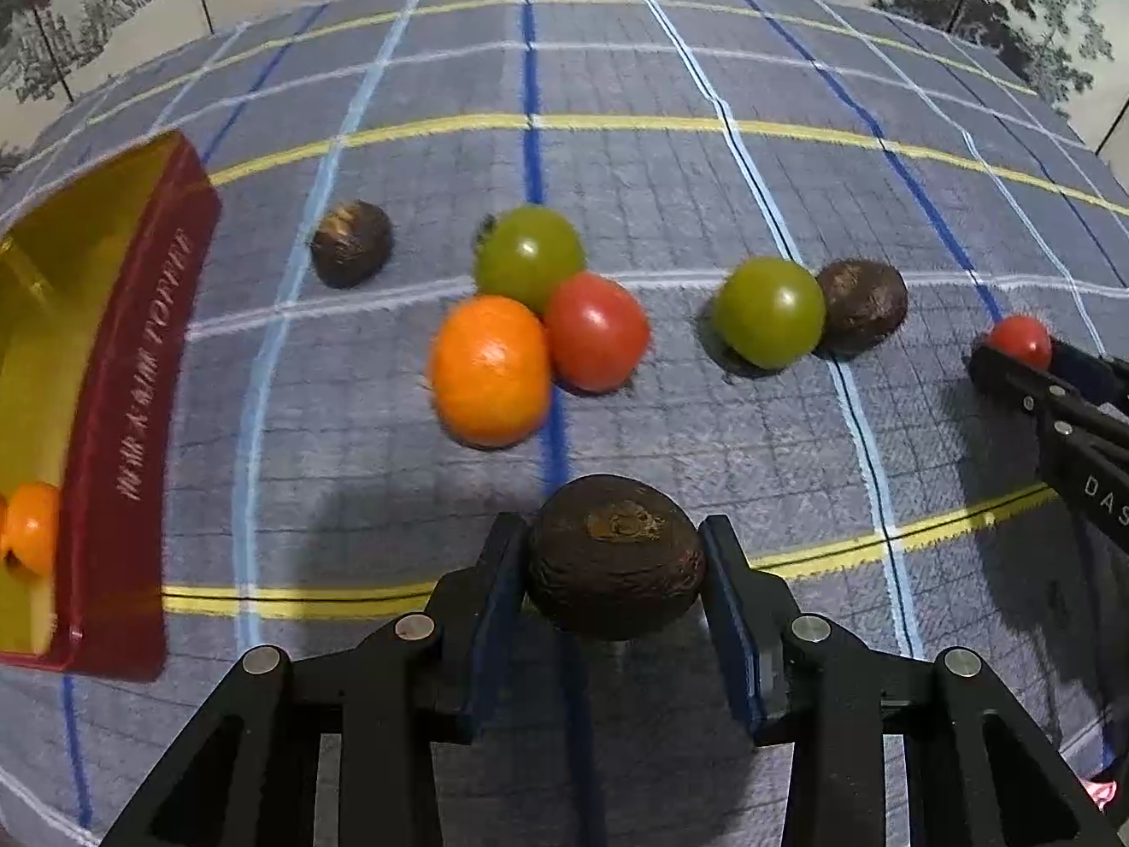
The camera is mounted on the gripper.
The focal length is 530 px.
Between the red tomato and the dark brown wrinkled fruit, which is at greater depth?

the red tomato

In this image, is the dark brown wrinkled fruit narrower than 2 cm?

nope

Based on this photo, what's the distance between the dark brown wrinkled fruit @ (614, 552) and the red tomato @ (596, 330) in cm?

6.8 cm

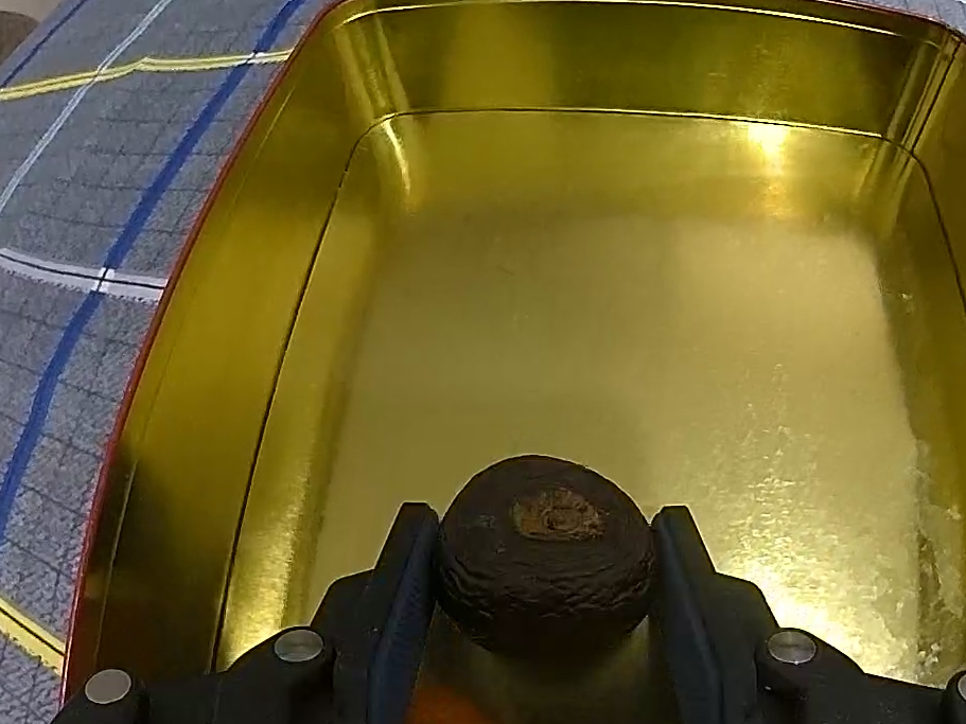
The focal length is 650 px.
Between the gold tin and the dark wrinkled fruit, which is at greater depth?

the gold tin

In this image, is the dark wrinkled fruit narrower than 4.8 cm?

yep

Based on this photo, what's the distance between the gold tin @ (646, 59) and the dark wrinkled fruit @ (547, 549) in cm?

13.3 cm

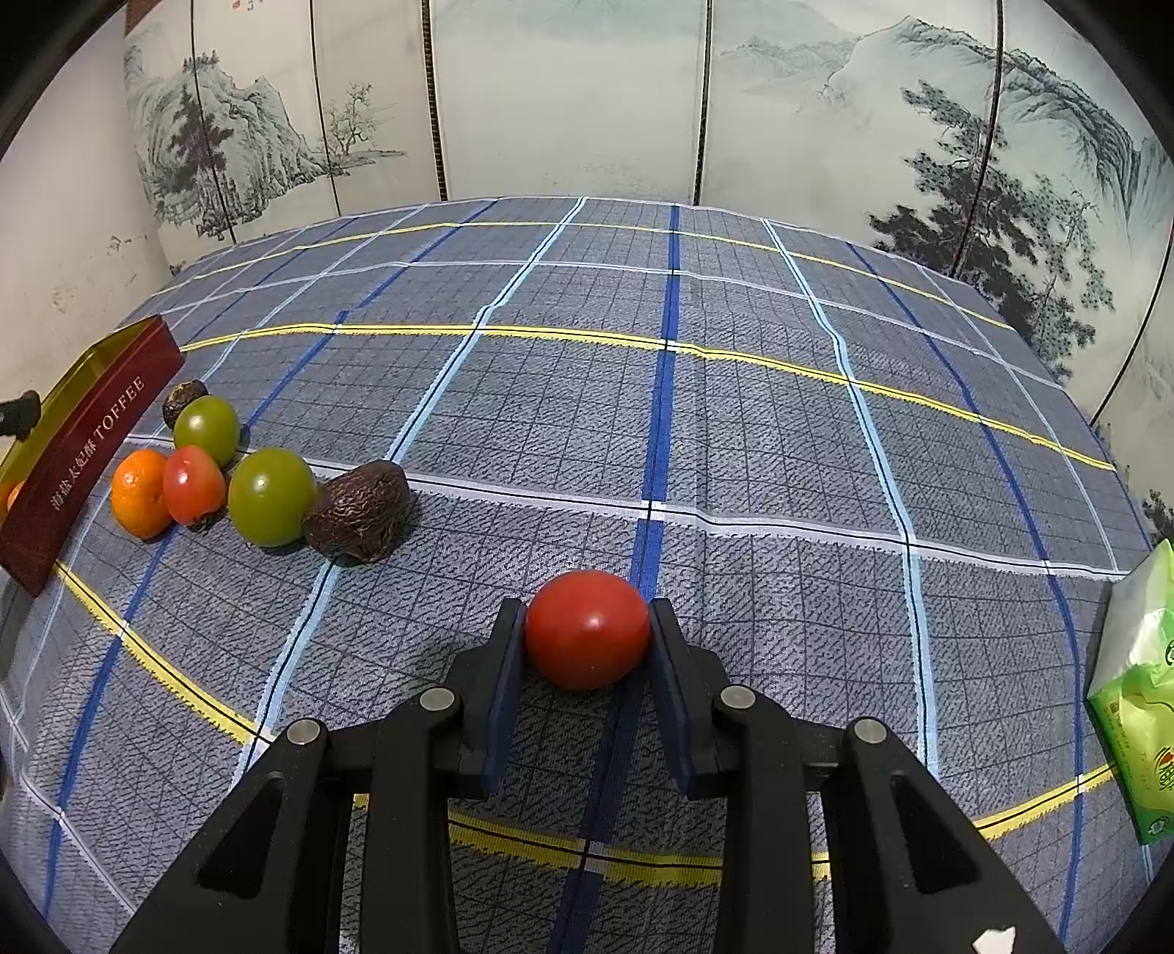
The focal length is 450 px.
In this image, is the red tomato narrower than 4 cm?

yep

